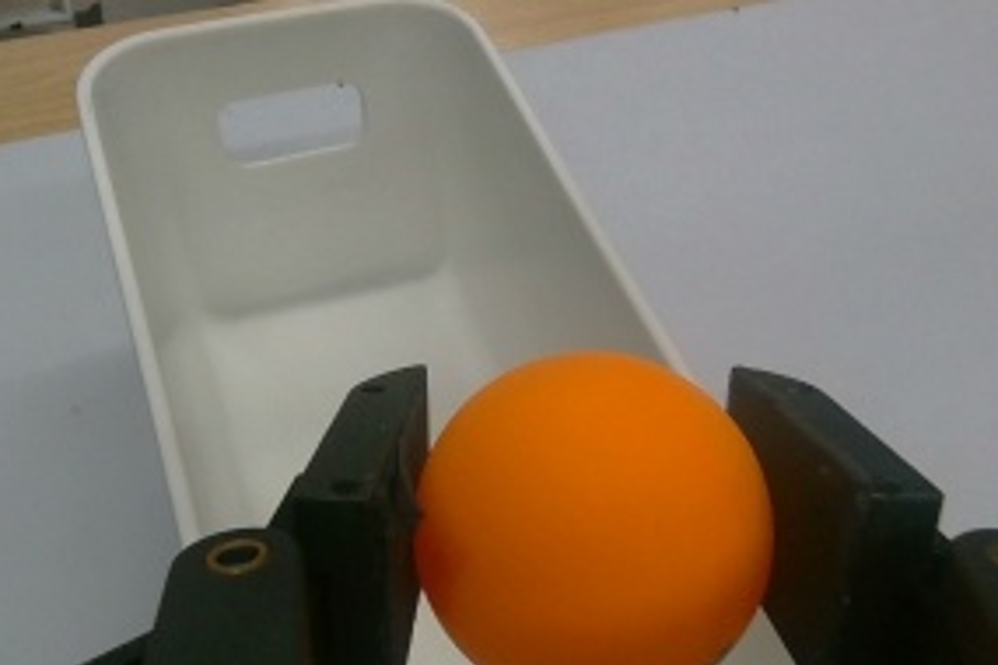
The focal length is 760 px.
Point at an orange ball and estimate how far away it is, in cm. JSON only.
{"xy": [597, 537], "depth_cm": 7.9}
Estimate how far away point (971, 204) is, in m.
0.321
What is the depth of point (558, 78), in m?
0.351
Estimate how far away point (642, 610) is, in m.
0.079
